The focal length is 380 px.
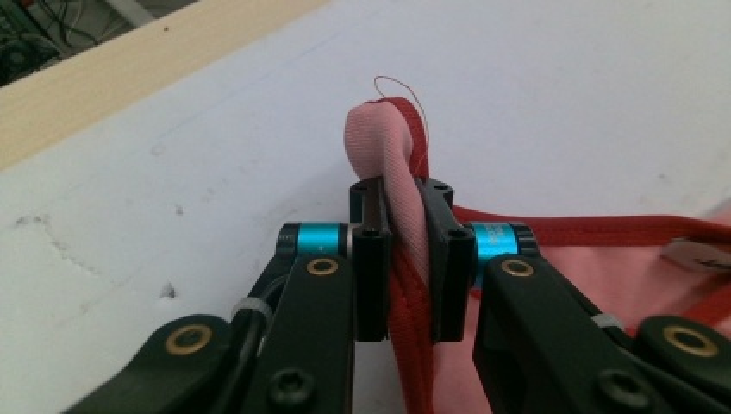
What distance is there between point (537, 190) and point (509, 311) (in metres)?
0.100

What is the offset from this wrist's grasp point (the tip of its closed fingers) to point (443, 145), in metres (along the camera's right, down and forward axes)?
(0.024, -0.034, 0.046)

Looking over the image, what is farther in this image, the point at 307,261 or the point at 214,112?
the point at 214,112

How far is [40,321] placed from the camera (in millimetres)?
123

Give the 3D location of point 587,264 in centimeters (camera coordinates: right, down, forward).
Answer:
(6.8, 1.8, 11.4)

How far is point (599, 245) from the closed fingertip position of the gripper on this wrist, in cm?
6.5

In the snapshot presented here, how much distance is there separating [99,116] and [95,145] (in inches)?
1.42

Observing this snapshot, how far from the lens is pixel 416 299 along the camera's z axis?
0.278ft

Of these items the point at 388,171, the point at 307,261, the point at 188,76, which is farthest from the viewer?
the point at 188,76

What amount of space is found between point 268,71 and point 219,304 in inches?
4.50

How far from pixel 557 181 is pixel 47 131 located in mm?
234

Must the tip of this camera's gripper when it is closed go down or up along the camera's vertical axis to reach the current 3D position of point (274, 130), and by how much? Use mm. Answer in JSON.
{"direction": "up", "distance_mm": 41}

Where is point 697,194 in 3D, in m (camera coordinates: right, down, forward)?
(0.132, -0.005, 0.148)

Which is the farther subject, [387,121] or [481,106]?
[481,106]

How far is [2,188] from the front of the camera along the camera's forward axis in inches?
5.88

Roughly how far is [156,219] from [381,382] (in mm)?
102

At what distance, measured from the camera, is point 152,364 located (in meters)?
0.052

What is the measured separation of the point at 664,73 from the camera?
18.4cm

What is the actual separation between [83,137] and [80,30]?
1474 mm

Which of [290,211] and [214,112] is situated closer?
[290,211]

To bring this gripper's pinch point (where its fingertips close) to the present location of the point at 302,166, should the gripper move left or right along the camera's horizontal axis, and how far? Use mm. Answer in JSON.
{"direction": "left", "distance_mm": 36}

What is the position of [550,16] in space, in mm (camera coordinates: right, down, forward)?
(103, -106, 206)

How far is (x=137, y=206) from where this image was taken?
14.5 centimetres

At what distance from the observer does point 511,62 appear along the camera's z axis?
0.187 meters

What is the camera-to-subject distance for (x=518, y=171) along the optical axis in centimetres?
15.3

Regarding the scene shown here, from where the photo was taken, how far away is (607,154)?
0.158 m

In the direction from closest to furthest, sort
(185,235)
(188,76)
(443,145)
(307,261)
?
(307,261)
(185,235)
(443,145)
(188,76)
